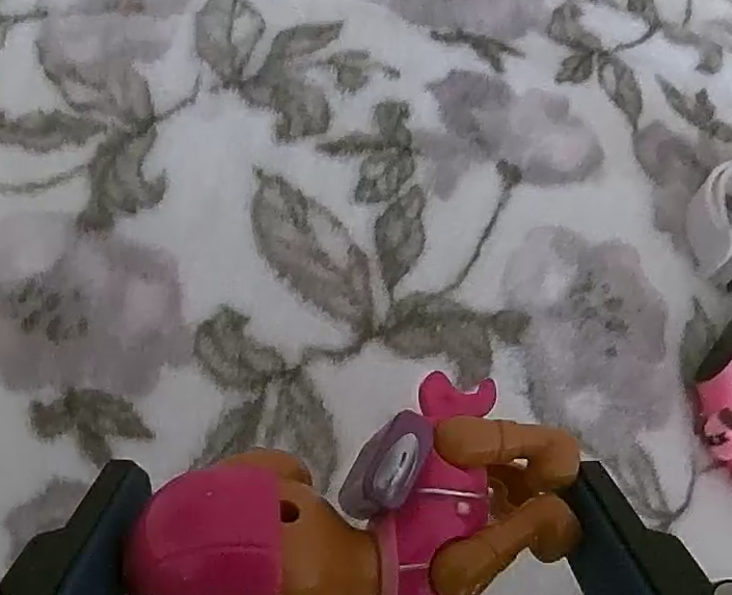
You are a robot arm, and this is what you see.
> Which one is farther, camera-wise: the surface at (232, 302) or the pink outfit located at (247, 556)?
the surface at (232, 302)
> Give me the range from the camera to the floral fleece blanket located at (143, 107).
7.8 in
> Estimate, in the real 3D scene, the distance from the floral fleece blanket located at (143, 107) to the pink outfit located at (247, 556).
6.4 in
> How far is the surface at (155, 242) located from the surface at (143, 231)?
0.2 in
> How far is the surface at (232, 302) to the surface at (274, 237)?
1.0 in
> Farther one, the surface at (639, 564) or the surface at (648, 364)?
the surface at (648, 364)
